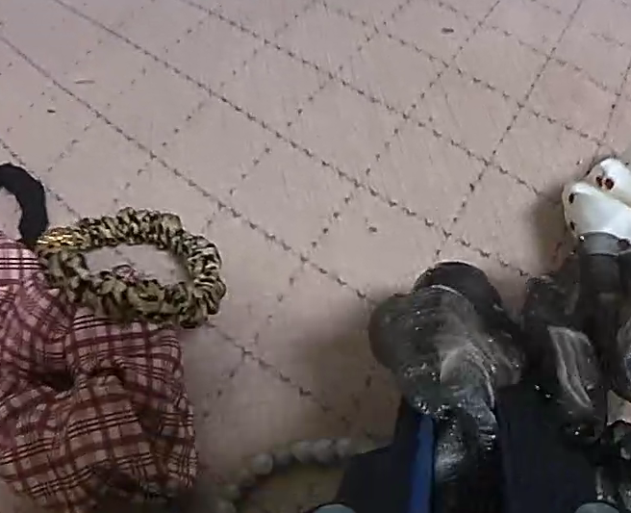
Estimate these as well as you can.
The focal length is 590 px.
I want the depth gap: how far behind the spot at (508, 269) is the pink quilted cover near (377, 108)?
=> 0.036 m
How far into the scene is the plaid scrunchie near (40, 387), counting from the camera?
=> 0.134 m
Estimate the distance from the camera to the spot at (219, 418).
=> 0.158 m
Can you see whether the spot at (620, 99) or the spot at (405, 478) is farther from the camera?
=> the spot at (620, 99)
What's the depth to the spot at (196, 117)?
=> 0.213 m
the depth at the spot at (278, 62)?
=> 0.226 m
